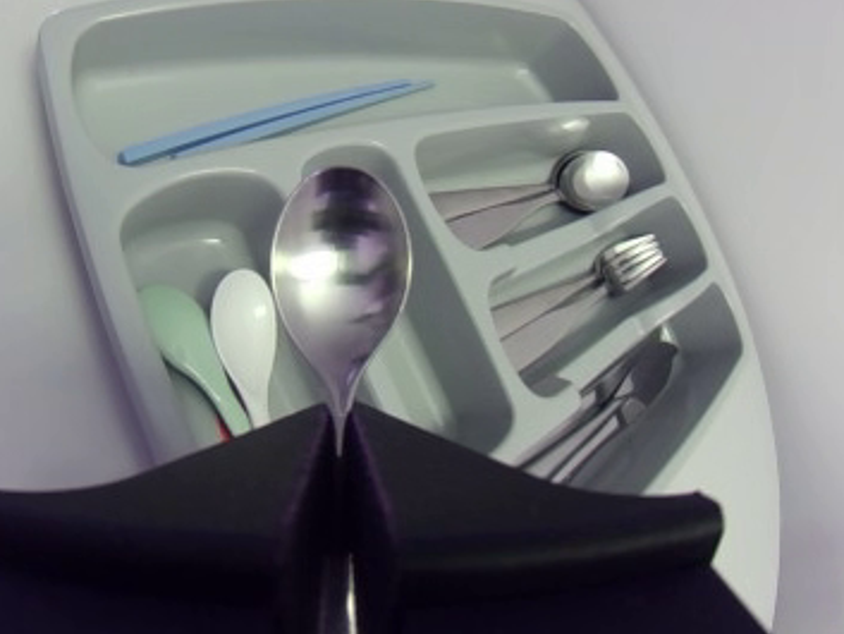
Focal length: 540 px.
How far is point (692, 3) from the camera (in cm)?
45.4
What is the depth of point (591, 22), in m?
0.545
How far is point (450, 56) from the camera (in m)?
0.329
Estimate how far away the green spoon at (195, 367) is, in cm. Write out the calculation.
Real size ≈ 5.0 cm
Edges: (161, 285), (218, 420)
Size in pixels = √((218 − 161)² + (420 − 285)²) = 147 px
Depth = focal length × real size / size in pixels = 540 × 5.0 / 147 = 18.4 cm
